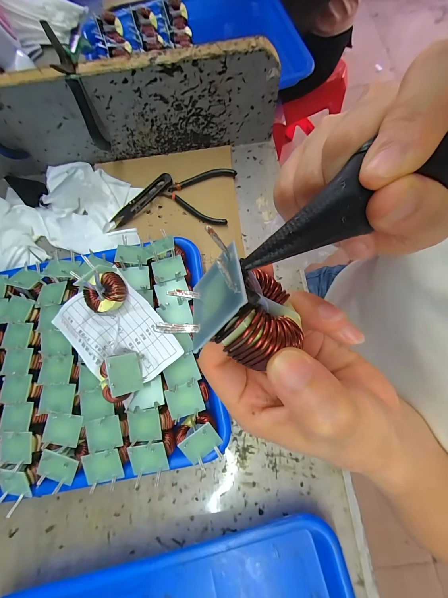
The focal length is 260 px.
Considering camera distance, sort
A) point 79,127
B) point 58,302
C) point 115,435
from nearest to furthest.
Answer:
point 115,435
point 58,302
point 79,127

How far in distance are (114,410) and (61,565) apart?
0.549 feet

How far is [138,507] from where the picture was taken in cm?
27.5

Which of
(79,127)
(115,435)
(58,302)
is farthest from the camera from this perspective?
(79,127)

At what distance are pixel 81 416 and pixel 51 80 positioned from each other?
1.150 feet

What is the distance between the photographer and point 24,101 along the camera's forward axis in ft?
0.98

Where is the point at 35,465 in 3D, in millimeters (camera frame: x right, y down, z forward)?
(-185, 163, 259)

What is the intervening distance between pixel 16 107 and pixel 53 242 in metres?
0.15

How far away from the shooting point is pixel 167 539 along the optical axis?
0.880 ft

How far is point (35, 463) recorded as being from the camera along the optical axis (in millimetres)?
259

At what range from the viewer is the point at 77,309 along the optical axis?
0.900 feet

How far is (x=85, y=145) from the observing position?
36.5 centimetres

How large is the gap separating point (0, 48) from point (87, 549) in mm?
635

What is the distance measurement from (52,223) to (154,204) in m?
0.14

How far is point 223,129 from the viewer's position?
0.37 metres

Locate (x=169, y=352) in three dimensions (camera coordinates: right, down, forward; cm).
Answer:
(-5.4, 5.3, 25.9)

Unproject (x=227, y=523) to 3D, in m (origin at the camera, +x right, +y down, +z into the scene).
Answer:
(0.004, 0.231, 0.271)

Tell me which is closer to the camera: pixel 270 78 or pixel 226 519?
pixel 226 519

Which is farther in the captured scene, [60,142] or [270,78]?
[60,142]

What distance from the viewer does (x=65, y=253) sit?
361 mm

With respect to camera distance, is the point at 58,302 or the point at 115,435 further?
the point at 58,302

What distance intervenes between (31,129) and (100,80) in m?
0.12

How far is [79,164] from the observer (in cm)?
38.9
